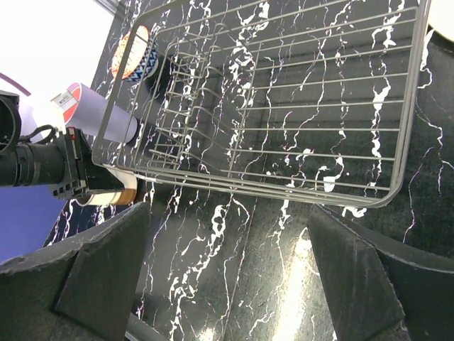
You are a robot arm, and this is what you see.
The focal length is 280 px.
Along the gripper's pointing direction, the dish rack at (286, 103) lies ahead of the fingertips by 23.3 centimeters.
With respect to the gripper tips, the lateral displacement of the dish rack is 7.9 centimeters right.
